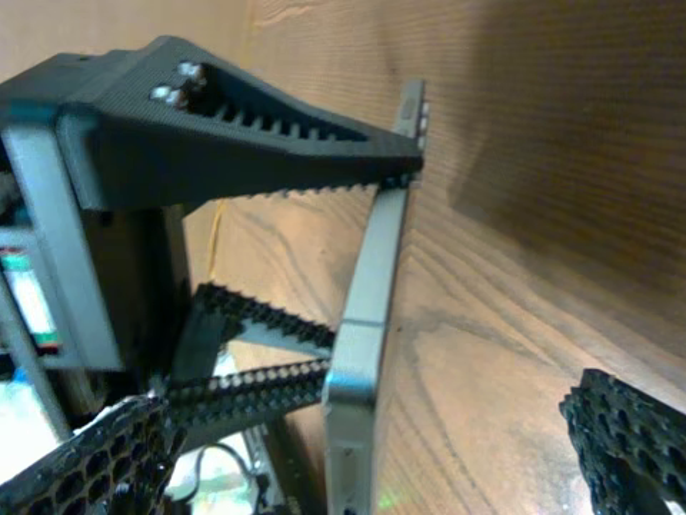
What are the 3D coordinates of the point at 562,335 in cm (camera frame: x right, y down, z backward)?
(8.5, 3.0, -17.8)

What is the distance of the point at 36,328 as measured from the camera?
0.362ft

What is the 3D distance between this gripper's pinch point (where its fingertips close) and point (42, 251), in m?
0.073

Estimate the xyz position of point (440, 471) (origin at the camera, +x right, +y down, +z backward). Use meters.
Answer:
(0.050, 0.109, -0.235)

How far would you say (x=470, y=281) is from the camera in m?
0.227

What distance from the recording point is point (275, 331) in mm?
176

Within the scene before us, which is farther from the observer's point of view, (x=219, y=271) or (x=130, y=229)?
(x=219, y=271)

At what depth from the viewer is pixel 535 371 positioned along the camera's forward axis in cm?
18.8

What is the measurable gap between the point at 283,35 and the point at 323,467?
47.3cm

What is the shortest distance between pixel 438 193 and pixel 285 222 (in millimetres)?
257

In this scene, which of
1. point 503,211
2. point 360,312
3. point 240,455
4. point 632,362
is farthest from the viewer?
point 240,455

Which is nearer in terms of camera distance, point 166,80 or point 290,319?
point 166,80

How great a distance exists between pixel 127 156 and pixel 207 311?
0.098 metres

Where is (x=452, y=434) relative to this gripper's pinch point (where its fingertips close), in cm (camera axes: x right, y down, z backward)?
(5.3, 5.3, -13.5)

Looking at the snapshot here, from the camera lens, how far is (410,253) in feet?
0.901

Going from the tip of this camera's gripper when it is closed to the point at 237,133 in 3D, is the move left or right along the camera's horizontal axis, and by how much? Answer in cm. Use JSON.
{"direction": "left", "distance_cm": 2.4}

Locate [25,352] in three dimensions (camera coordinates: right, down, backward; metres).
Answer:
(-0.078, 0.023, -0.113)

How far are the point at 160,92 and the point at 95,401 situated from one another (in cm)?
8.9

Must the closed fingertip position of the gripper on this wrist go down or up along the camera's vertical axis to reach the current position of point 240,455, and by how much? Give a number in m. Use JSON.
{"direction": "down", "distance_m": 0.149}

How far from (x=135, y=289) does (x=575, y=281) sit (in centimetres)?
15.3

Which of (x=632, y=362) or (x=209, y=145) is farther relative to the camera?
(x=632, y=362)

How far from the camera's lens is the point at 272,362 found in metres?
0.445

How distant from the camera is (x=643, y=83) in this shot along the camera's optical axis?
0.514 feet

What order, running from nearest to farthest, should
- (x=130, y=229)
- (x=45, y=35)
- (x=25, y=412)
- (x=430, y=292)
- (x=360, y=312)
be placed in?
(x=360, y=312), (x=130, y=229), (x=430, y=292), (x=45, y=35), (x=25, y=412)

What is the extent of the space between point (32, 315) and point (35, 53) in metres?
0.697

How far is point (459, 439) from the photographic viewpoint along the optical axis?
0.224 metres

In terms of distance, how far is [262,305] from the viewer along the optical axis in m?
0.183
